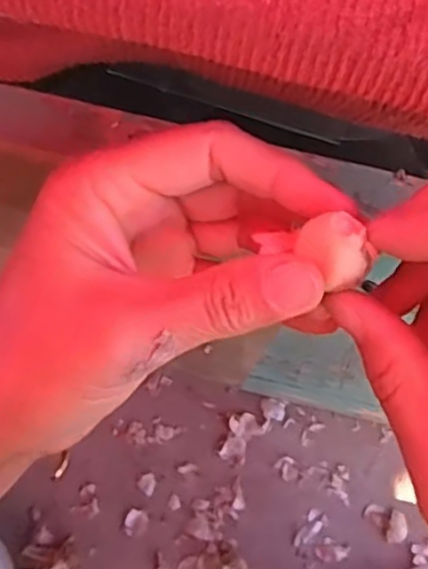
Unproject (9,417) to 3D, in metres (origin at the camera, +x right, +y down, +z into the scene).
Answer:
(-0.061, 0.039, 0.209)

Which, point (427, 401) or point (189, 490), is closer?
point (427, 401)

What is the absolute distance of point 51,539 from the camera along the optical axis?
82.3 centimetres

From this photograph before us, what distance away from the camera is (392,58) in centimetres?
17.2

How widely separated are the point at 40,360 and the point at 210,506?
0.676 meters

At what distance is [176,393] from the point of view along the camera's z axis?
877 millimetres

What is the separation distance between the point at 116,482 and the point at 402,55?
2.480 feet

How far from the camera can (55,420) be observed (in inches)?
8.24

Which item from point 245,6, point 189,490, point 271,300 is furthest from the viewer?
point 189,490

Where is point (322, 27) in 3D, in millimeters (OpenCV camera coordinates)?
(29, -68, 169)

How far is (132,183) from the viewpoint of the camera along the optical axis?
0.675 feet

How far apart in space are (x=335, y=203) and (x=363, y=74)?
1.57 inches

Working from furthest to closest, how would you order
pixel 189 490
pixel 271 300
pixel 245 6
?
1. pixel 189 490
2. pixel 271 300
3. pixel 245 6

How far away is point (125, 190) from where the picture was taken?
0.206 meters

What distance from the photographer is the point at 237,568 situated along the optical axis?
811mm

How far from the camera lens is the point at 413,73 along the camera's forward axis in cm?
17.4

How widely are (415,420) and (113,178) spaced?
0.362ft

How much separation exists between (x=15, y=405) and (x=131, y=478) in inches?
26.30

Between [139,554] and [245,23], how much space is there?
75.4 cm

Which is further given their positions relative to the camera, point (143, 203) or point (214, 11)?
point (143, 203)

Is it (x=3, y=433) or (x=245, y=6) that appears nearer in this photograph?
(x=245, y=6)

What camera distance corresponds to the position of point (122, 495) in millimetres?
841

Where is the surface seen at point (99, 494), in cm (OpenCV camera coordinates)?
(-13.5, 24.3, 84.4)
